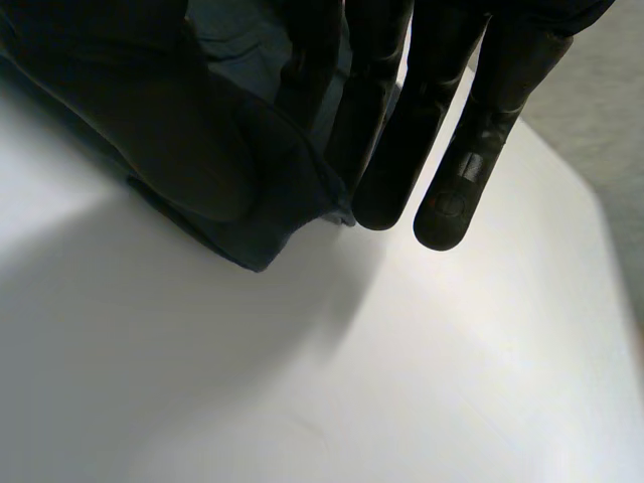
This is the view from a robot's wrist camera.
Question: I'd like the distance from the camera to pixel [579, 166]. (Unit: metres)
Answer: 0.643 m or so.

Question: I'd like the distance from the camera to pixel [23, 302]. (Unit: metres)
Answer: 0.118 m or so.

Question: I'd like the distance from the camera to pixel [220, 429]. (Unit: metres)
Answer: 0.135 m or so.

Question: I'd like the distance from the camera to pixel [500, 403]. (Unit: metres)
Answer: 0.231 m or so.

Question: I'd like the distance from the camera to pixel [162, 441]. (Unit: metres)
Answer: 0.124 m or so.

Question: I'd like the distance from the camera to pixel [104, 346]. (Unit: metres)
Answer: 0.125 m or so.

